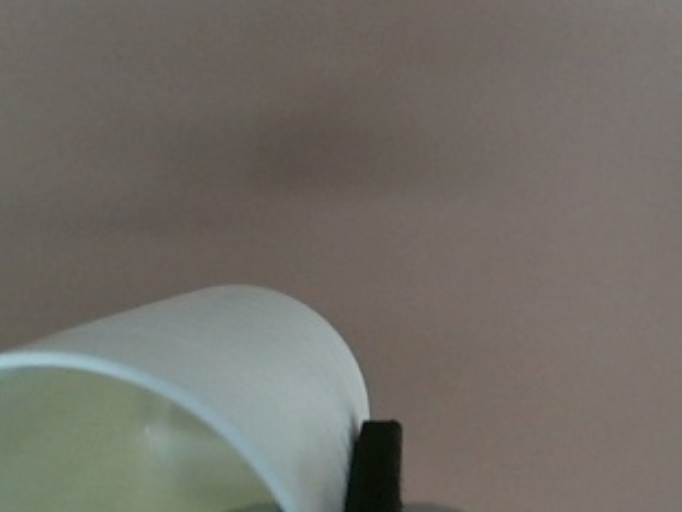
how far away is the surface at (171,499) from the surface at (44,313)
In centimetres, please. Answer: It comes to 29.0 cm.
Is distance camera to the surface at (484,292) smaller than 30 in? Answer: yes
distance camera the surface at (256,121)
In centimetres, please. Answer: Its depth is about 39.6 cm.
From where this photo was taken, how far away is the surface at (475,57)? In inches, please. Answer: About 14.3 in from the camera.
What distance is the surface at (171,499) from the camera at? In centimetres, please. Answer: I'd estimate 19.7 cm.
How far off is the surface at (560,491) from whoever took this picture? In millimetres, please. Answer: It's roughly 444 mm from the lens.
